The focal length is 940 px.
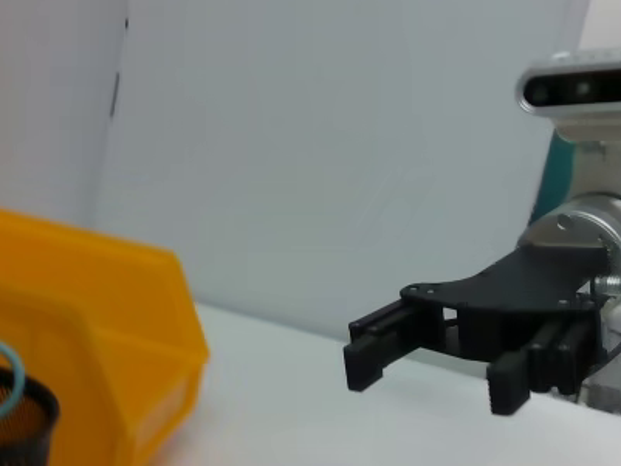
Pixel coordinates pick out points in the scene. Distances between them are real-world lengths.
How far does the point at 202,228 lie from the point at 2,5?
313 millimetres

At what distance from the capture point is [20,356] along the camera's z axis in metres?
0.471

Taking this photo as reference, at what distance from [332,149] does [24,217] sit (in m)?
0.345

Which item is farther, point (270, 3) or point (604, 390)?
point (604, 390)

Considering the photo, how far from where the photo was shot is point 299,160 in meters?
0.877

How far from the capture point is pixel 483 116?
839 millimetres

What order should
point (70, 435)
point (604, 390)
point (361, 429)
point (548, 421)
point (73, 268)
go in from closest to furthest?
point (70, 435) → point (73, 268) → point (361, 429) → point (548, 421) → point (604, 390)

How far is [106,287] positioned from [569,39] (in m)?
0.457

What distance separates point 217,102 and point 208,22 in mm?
74

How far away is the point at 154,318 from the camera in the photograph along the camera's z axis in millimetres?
588

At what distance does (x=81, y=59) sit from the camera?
0.813 m

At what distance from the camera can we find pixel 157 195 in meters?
0.911

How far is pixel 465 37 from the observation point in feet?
2.723

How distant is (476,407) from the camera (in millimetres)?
781

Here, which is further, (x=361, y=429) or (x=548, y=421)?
(x=548, y=421)

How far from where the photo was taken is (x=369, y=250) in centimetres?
87.8

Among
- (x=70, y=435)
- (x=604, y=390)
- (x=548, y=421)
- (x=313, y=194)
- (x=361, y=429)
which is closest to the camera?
(x=70, y=435)

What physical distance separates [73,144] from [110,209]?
0.328 ft

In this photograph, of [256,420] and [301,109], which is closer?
[256,420]

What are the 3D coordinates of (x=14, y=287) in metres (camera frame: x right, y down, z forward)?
(-0.147, 0.027, 0.460)

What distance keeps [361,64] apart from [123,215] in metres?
0.276

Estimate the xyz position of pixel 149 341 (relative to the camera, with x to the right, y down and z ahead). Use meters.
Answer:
(-0.102, 0.069, 0.592)

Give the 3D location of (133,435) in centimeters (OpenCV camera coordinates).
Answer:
(-9.0, 10.4, 47.7)
